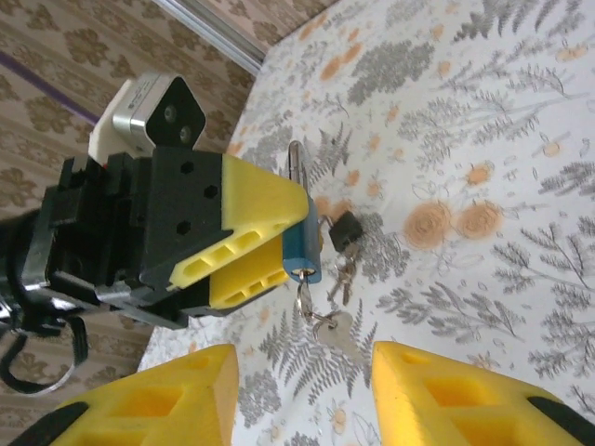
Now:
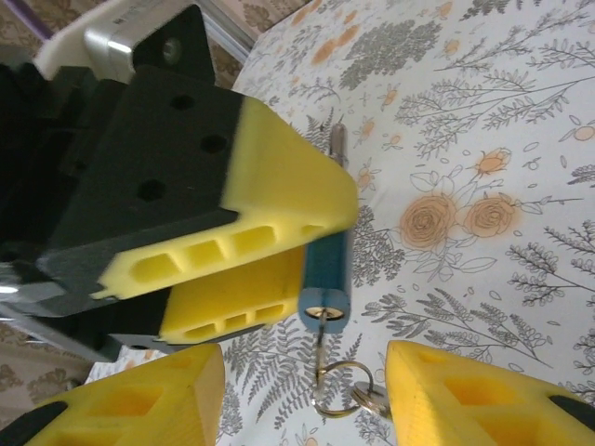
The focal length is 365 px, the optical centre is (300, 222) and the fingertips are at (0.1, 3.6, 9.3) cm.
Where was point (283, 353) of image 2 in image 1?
[311, 342]
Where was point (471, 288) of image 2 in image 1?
[464, 281]
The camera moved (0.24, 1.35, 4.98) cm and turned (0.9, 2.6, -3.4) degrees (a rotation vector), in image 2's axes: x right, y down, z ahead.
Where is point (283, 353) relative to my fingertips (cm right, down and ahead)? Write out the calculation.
Match in image 1: (311, 342)
Lens distortion: small
Corrected for the turn = (311, 342) rotated by (-0.9, -2.6, 3.4) degrees = (287, 348)
Parallax in y = 348 - 353 = -5 px, too small to triangulate
Depth: about 28.6 cm
Right of the camera = (x - centre x) * depth / focal length = (283 - 300) * 28.6 / 365 = -1.3 cm
Down from the camera = (y - centre y) * depth / focal length = (353 - 222) * 28.6 / 365 = 10.3 cm
Offset = (right, down, depth) - fingertips = (-1.3, 10.3, 28.6) - (0.1, 3.6, 9.3) = (-1.4, 6.7, 19.3) cm
Would closing now pinch that exact spot? no
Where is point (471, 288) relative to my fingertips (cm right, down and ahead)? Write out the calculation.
Match in image 1: (464, 281)
Lens distortion: small
Corrected for the turn = (464, 281) rotated by (-0.9, -2.6, 3.4) degrees = (441, 295)
Parallax in x = 441 - 471 = -30 px
Pixels from centre = 441 - 300 = 141 px
Depth = (focal length * move right - pixels from centre * move ahead) / parallax = (365 * 0.24 - 141 * 4.98) / (-30) = (87.6 - 702.18) / (-30) = -614.58 / (-30) = 20.5 cm
Right of the camera = (x - centre x) * depth / focal length = (471 - 300) * 20.5 / 365 = 9.6 cm
Down from the camera = (y - centre y) * depth / focal length = (288 - 222) * 20.5 / 365 = 3.7 cm
Offset = (right, down, depth) - fingertips = (9.6, 3.7, 20.5) - (0.1, 3.6, 9.3) = (9.5, 0.1, 11.2) cm
Would closing now pinch that exact spot? no
